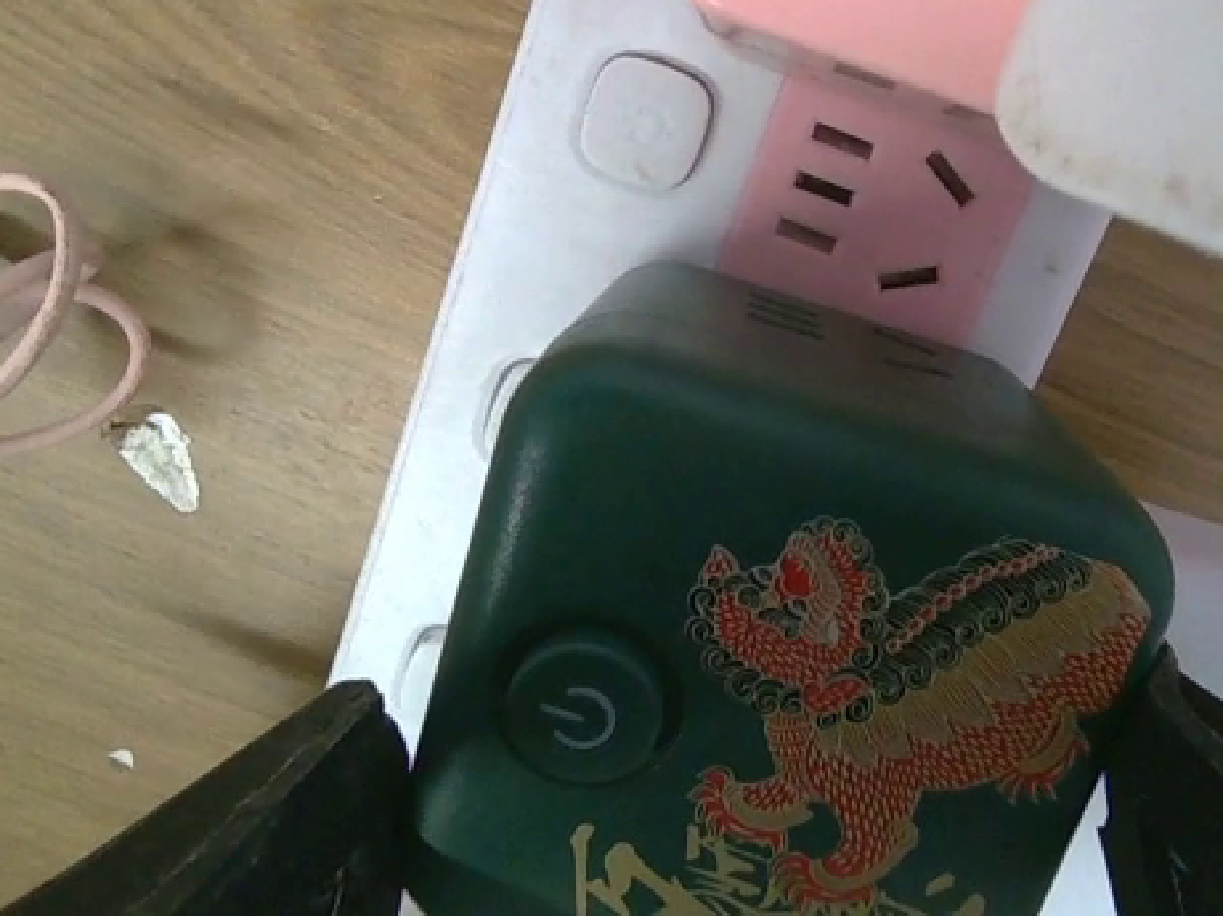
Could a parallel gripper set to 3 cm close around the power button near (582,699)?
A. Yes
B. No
A.
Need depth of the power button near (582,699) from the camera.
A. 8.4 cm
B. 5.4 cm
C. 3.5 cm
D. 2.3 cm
A.
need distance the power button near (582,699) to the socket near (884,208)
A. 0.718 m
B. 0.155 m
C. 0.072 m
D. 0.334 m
C.
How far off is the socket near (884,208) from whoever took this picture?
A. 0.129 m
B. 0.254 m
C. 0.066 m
A.
